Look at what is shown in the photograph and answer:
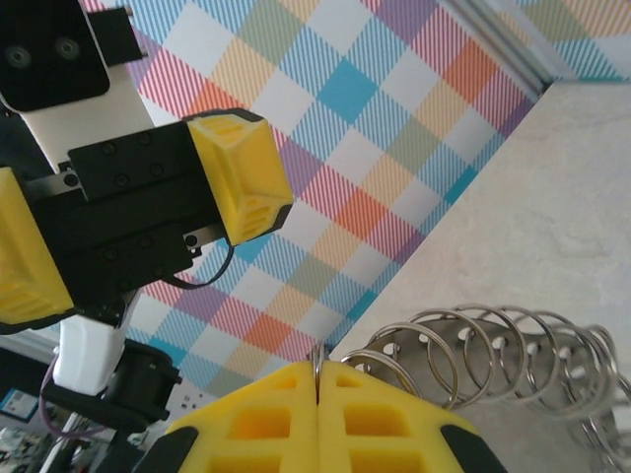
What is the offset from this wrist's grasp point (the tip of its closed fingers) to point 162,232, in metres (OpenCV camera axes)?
(-0.071, -0.038, 0.089)

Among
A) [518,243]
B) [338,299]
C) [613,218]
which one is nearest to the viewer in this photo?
[613,218]

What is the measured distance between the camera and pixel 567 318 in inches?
18.55

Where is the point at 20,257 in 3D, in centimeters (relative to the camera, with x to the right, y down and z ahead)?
(-8.3, 0.6, 11.0)

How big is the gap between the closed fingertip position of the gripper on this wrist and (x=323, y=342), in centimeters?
86.8

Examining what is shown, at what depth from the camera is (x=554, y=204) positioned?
0.573 metres

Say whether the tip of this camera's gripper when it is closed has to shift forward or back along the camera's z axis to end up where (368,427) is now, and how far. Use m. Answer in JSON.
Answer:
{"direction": "back", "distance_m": 0.021}

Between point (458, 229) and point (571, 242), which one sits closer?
point (571, 242)

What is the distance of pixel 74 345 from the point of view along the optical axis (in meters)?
0.382

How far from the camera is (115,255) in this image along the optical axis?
0.175 meters

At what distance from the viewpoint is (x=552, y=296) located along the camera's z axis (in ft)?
1.645

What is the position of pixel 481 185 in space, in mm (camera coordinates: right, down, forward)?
(325, -99, 733)

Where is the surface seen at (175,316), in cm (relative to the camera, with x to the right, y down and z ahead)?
(-29.4, 17.1, 83.6)

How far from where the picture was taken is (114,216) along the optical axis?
17.4 centimetres

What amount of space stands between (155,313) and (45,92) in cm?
73.2

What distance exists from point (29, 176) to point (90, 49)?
0.307ft

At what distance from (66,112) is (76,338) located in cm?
27.8

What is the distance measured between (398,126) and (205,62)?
378mm

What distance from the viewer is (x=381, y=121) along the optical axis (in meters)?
0.753

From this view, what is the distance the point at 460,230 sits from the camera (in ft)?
2.348

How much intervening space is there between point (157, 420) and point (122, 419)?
4.1 cm

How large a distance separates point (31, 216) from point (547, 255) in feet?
1.935

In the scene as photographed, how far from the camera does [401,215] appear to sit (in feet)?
2.748

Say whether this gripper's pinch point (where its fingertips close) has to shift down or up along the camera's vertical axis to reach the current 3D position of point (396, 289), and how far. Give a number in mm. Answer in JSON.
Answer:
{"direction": "down", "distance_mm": 69}

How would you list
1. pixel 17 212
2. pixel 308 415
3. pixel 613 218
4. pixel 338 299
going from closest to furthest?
pixel 308 415 < pixel 17 212 < pixel 613 218 < pixel 338 299

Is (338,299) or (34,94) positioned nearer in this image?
(34,94)

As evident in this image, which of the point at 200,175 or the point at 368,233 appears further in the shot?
the point at 368,233
